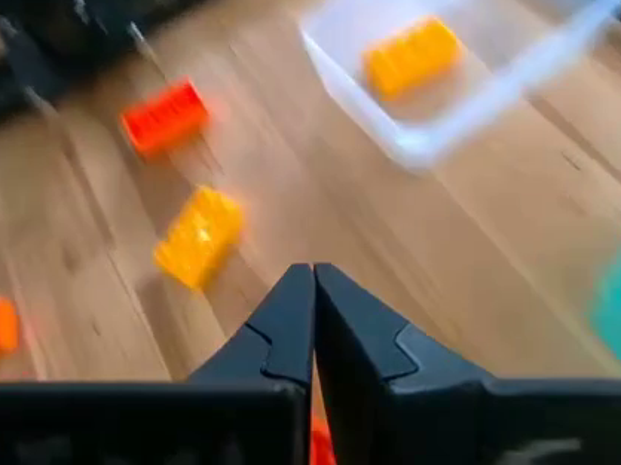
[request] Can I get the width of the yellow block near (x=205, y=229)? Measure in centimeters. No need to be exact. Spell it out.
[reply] four centimetres
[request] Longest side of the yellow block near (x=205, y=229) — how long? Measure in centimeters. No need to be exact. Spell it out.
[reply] six centimetres
